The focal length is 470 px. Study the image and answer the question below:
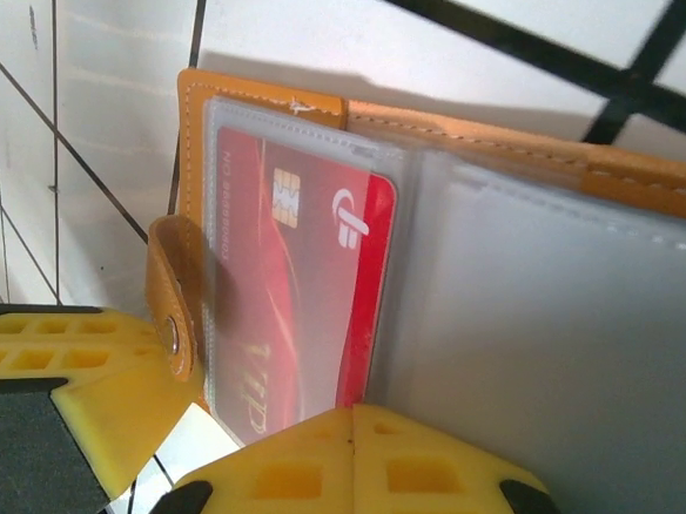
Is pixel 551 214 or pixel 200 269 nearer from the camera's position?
pixel 551 214

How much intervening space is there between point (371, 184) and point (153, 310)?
0.265 feet

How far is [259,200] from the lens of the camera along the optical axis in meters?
0.102

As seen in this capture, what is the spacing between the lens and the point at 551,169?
66mm

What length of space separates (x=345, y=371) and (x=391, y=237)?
1.19 inches

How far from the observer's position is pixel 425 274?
0.252ft

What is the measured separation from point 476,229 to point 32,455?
0.373 feet

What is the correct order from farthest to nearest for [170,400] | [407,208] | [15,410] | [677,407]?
1. [170,400]
2. [15,410]
3. [407,208]
4. [677,407]

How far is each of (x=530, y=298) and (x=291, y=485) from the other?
0.150ft

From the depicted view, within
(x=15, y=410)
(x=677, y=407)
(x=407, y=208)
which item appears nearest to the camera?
(x=677, y=407)

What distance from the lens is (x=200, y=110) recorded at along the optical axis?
11.5 cm

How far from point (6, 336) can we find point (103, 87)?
0.090 m

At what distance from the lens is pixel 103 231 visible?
0.190m

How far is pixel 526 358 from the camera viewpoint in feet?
0.222

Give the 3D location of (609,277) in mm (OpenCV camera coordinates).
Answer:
(34, 3, 59)

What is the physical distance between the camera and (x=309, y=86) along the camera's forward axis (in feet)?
0.318

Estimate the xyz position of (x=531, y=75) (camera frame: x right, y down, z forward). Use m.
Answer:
(0.027, -0.026, 0.067)

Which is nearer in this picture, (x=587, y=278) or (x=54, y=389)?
(x=587, y=278)

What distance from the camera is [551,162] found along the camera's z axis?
0.066 meters

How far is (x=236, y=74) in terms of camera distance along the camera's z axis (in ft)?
0.368

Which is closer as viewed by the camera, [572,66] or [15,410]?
[572,66]

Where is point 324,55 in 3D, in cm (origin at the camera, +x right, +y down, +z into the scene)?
(-0.4, -4.0, 9.3)
